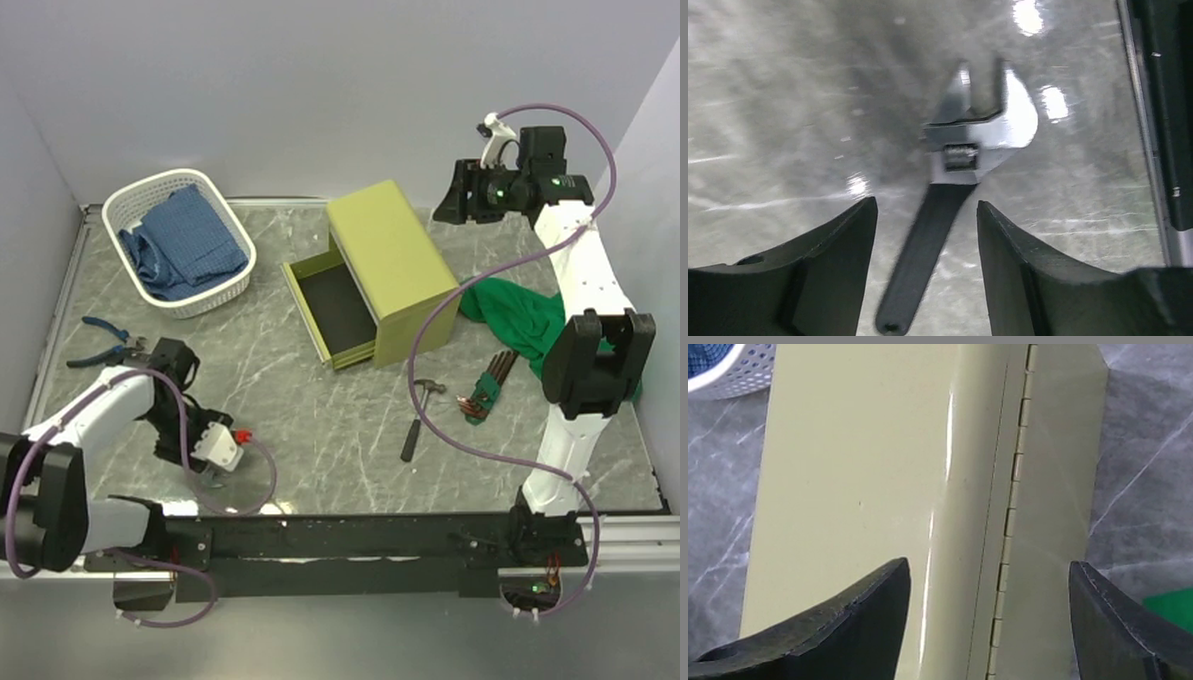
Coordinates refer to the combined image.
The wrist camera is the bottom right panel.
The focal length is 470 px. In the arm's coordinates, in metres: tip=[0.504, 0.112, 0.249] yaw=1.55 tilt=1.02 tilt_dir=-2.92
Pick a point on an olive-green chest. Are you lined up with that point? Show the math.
Olive-green chest: pixel (888, 444)
Spot straight below the gripper: (1110, 562)
Error right in the picture ≈ -0.066 m
Error up in the picture ≈ 0.056 m
Picture right, in the arm's axes = (cos(yaw), sin(yaw)) = (cos(1.55), sin(1.55)) = (0.021, 1.000)
Picture up, in the arm's axes = (-sin(yaw), cos(yaw)) = (-1.000, 0.021)
Move = error right × picture right + error up × picture up = -0.066 × (0.021, 1.000) + 0.056 × (-1.000, 0.021) = (-0.057, -0.065) m
New position = tip + move = (0.504, 0.112) + (-0.057, -0.065) = (0.447, 0.047) m
Length of the move = √((-0.057)² + (-0.065)²) = 0.086 m
Lined up (within 0.02 m)? 0.086 ≥ 0.02, so no
